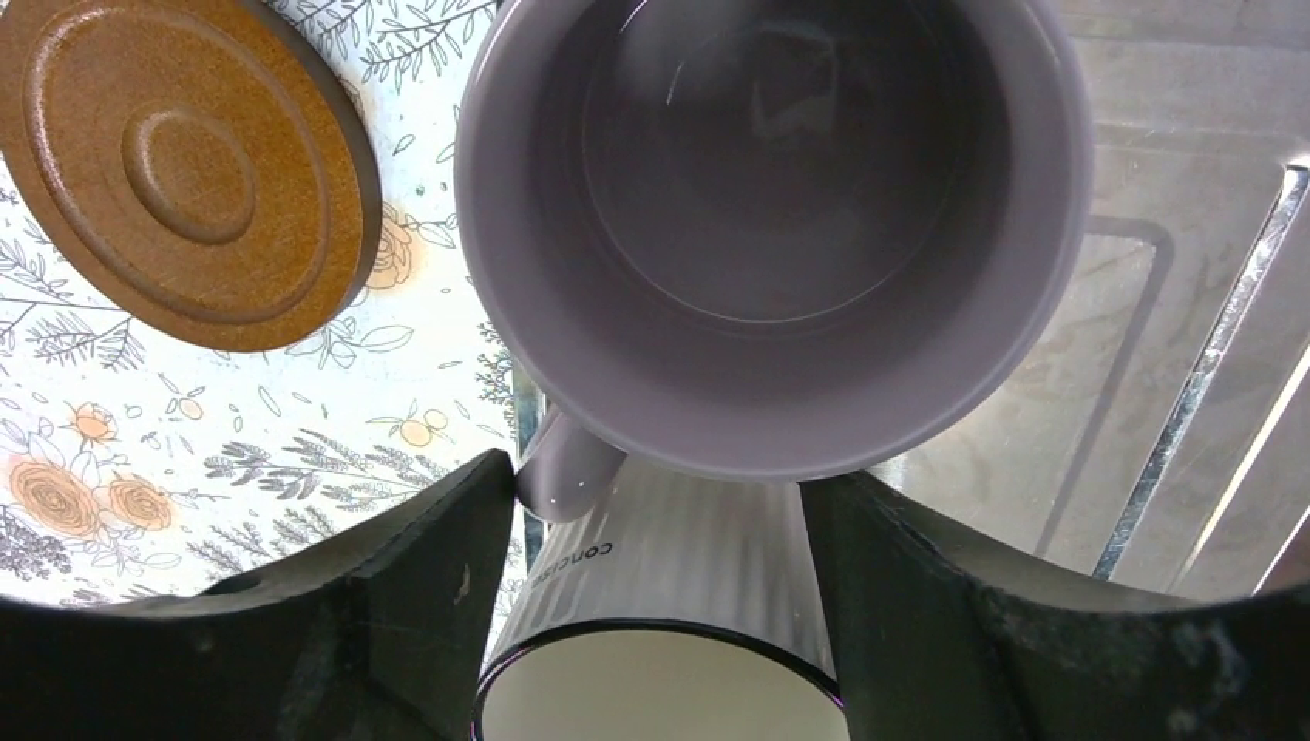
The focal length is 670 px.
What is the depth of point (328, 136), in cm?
17.8
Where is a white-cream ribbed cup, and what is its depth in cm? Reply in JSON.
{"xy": [661, 644], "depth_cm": 11.4}
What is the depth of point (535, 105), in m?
0.12
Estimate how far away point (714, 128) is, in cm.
16.5
